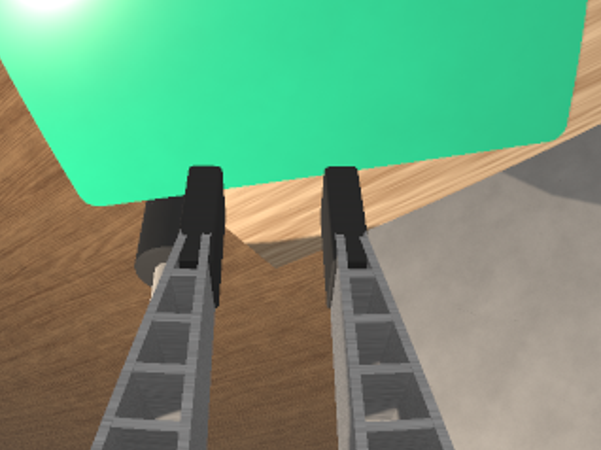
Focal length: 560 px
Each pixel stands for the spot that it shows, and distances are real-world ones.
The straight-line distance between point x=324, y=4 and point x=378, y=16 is 0.04 meters.
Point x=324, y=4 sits 0.38 meters from the camera.
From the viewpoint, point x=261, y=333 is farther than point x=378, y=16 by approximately 1.74 meters.
